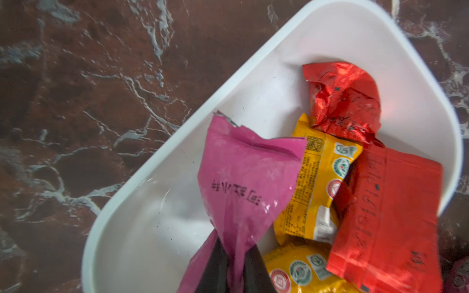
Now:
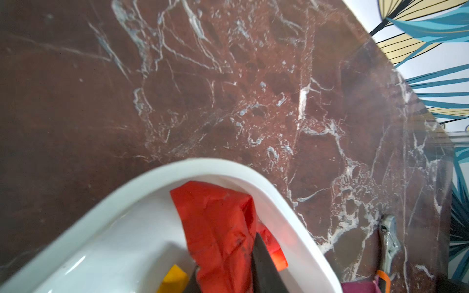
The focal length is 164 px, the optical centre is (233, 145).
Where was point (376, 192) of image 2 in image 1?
out of view
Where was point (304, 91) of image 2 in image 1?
out of view
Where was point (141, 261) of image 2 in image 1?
[279, 114]
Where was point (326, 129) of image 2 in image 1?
[425, 32]
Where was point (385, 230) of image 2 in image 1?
out of view
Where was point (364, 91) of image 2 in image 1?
out of view
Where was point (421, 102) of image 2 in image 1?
out of view
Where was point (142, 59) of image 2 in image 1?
out of view
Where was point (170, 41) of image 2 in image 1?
out of view
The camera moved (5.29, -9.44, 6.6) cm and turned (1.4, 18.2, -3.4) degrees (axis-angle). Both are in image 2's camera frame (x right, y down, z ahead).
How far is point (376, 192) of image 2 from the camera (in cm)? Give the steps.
In image 1: out of view, so can't triangulate
Depth ≈ 25.9 cm
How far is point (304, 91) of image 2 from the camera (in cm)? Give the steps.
In image 1: out of view, so can't triangulate
Depth ≈ 18.6 cm
